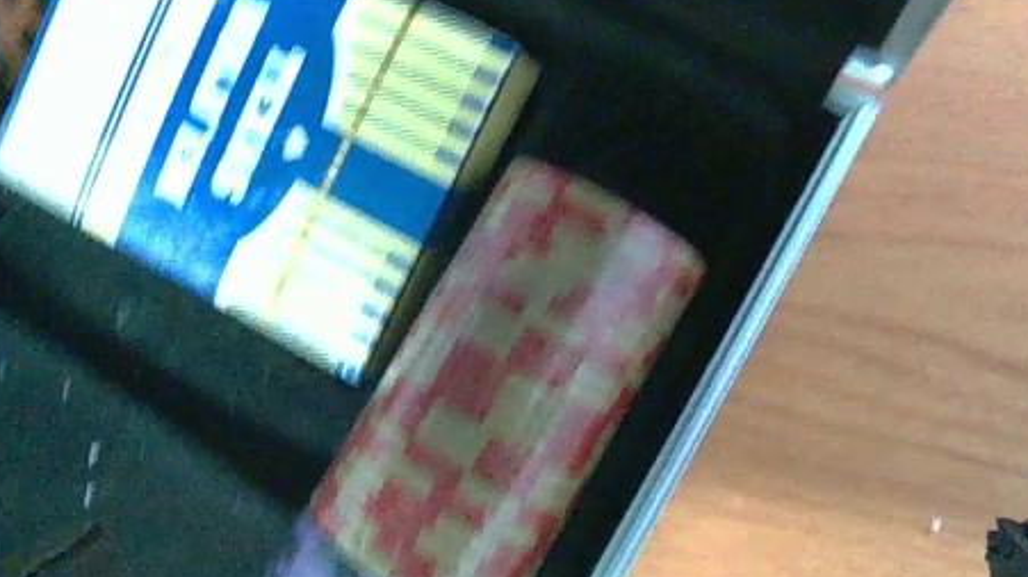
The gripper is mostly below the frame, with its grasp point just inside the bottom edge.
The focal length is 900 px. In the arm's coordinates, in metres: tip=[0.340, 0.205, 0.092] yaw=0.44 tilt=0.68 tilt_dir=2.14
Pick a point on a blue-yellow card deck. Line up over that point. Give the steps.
Blue-yellow card deck: pixel (254, 144)
Spot straight below the gripper: (596, 534)
Offset right in the image ~ -0.061 m
Offset up in the image ~ 0.067 m
Image right, in the arm's axes = (cos(yaw), sin(yaw)) = (cos(0.44), sin(0.44)) = (0.905, 0.426)
Image up, in the arm's axes = (-sin(yaw), cos(yaw)) = (-0.426, 0.905)
Move = offset right * image right + offset up * image up = -0.061 * (0.905, 0.426) + 0.067 * (-0.426, 0.905) = (-0.084, 0.035) m
Target = tip + move = (0.340, 0.205) + (-0.084, 0.035) = (0.256, 0.240) m
Length of the move = sqrt((-0.084)**2 + 0.035**2) = 0.091 m
Already lined up (within 0.02 m)? 0.091 >= 0.02, so no
